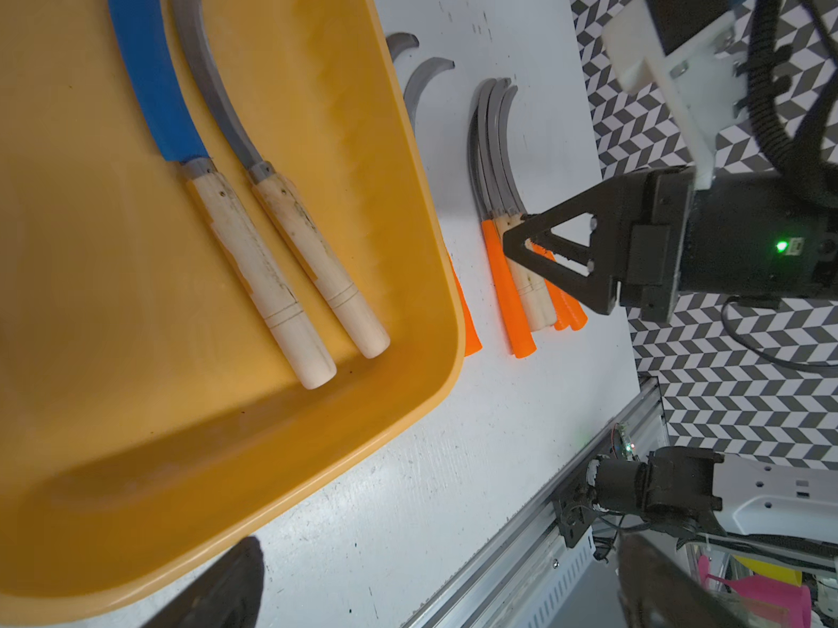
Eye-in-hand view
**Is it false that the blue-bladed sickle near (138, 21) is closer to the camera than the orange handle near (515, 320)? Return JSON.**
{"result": "no"}

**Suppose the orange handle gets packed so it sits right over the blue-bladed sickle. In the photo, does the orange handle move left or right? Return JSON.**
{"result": "left"}

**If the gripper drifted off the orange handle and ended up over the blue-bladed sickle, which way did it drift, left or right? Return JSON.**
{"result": "left"}

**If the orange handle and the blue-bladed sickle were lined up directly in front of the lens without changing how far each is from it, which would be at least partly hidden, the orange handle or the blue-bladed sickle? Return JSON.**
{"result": "the orange handle"}

